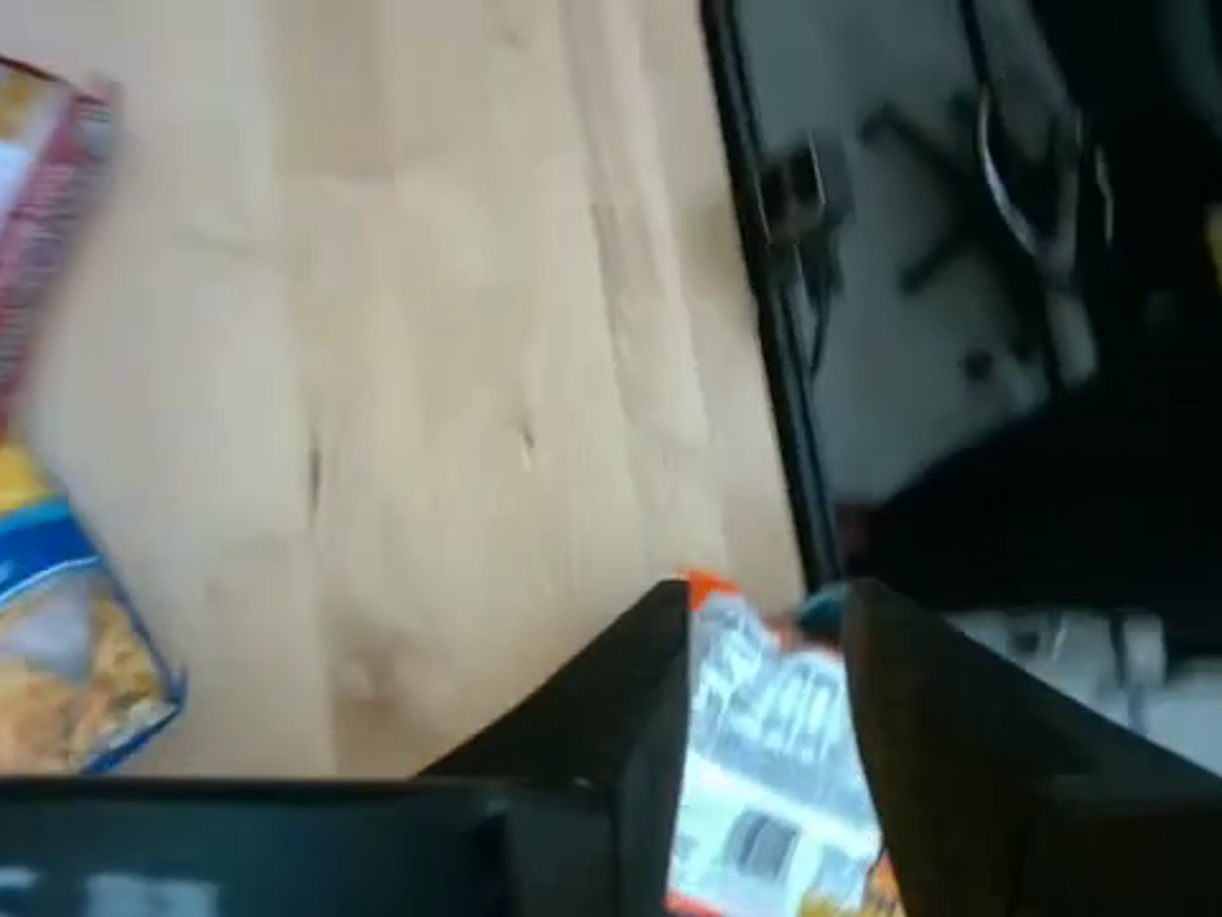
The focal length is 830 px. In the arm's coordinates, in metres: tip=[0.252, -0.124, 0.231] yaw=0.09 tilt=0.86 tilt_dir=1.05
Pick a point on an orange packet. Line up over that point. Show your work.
Orange packet: pixel (742, 762)
Going straight down, the gripper lands at: (353, 696)
Offset right in the picture ≈ 0.114 m
Offset up in the picture ≈ -0.022 m
Picture right, in the arm's axes = (cos(yaw), sin(yaw)) = (cos(0.09), sin(0.09)) = (0.996, 0.090)
Picture up, in the arm's axes = (-sin(yaw), cos(yaw)) = (-0.090, 0.996)
Move = offset right * picture right + offset up * picture up = 0.114 * (0.996, 0.090) + (-0.022) * (-0.090, 0.996) = (0.116, -0.012) m
Target = tip + move = (0.252, -0.124) + (0.116, -0.012) = (0.368, -0.136) m
Distance to move = sqrt(0.116^2 + (-0.012)^2) = 0.117 m
Lined up already (within 0.02 m)? 0.117 >= 0.02, so no
